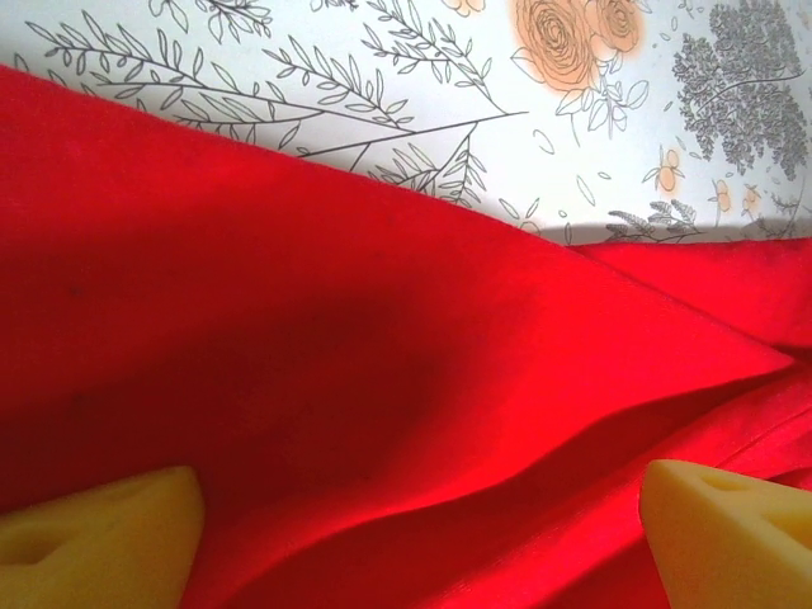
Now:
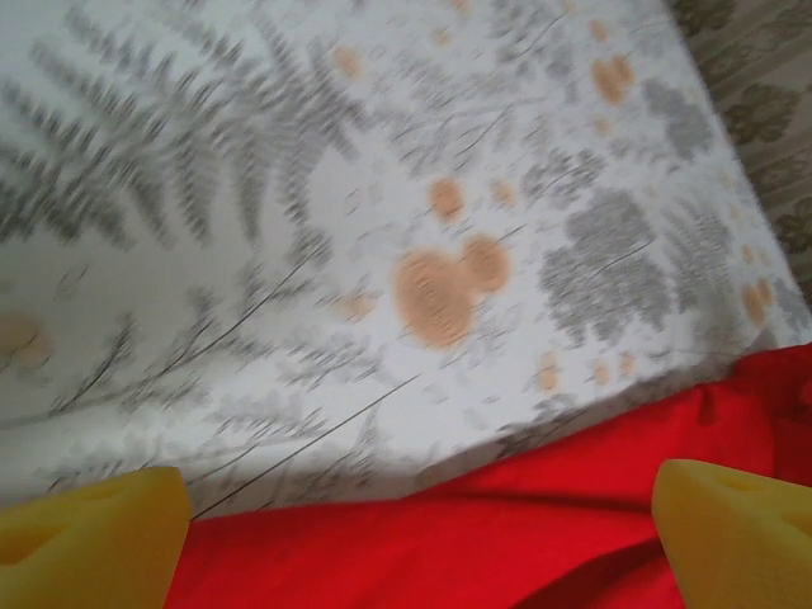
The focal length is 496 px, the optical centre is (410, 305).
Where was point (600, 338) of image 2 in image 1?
[729, 159]
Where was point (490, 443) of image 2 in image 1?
[598, 224]
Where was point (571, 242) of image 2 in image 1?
[714, 37]
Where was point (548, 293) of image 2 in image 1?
[682, 84]
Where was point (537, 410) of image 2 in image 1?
[653, 209]
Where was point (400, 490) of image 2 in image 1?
hidden
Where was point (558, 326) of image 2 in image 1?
[688, 126]
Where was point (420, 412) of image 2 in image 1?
[525, 155]
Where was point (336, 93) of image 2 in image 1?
out of view
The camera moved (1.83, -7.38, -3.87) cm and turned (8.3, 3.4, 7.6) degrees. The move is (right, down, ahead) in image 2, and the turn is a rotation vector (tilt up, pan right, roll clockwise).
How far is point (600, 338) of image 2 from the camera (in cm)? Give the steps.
In image 1: (729, 159)
Lens distortion: small
Corrected for the turn = (729, 159) rotated by (-8.3, -3.4, -7.6) degrees = (663, 202)
Shift in y = 202 - 338 = -136 px
Pixels from centre = 202 - 305 = -103 px
Depth = (focal length · move down - pixels from centre · move ahead) / shift = (496 · (-7.38) - (-103) · (-3.87)) / (-136) = (-3660.48 - 398.61) / (-136) = -4059.09 / (-136) = 29.8 cm
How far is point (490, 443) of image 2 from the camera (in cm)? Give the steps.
In image 1: (598, 224)
Lens distortion: small
Corrected for the turn = (598, 224) rotated by (-8.3, -3.4, -7.6) degrees = (555, 276)
Shift in y = 276 - 443 = -167 px
Pixels from centre = 276 - 305 = -29 px
Depth = (focal length · move down - pixels from centre · move ahead) / shift = (496 · (-7.38) - (-29) · (-3.87)) / (-167) = (-3660.48 - 112.23) / (-167) = -3772.71 / (-167) = 22.6 cm
